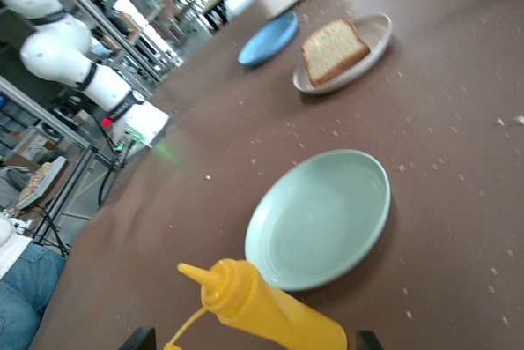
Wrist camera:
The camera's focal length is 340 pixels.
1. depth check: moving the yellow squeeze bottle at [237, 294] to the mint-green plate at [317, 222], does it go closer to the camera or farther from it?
Farther.
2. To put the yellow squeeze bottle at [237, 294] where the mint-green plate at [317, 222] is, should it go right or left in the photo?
Right.
